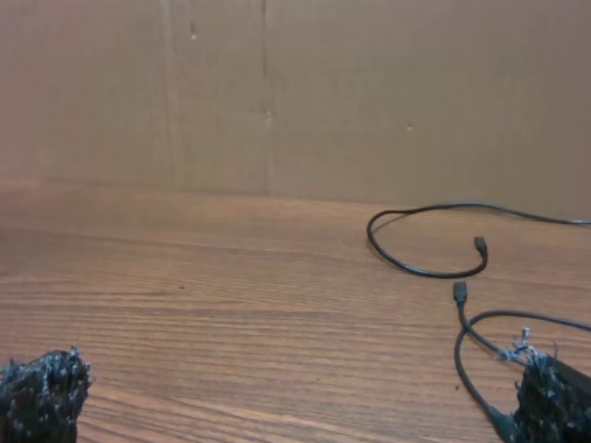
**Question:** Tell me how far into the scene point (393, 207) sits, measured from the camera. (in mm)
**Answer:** About 620 millimeters from the camera.

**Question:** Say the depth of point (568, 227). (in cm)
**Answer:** Roughly 55.6 centimeters.

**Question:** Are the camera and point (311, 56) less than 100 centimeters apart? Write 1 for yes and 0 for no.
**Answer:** 1

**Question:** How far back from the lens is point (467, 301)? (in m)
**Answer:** I'd estimate 0.421 meters.

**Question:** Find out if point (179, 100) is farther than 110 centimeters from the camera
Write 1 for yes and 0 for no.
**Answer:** 0

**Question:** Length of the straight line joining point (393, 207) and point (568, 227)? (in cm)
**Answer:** About 22.3 centimeters apart.

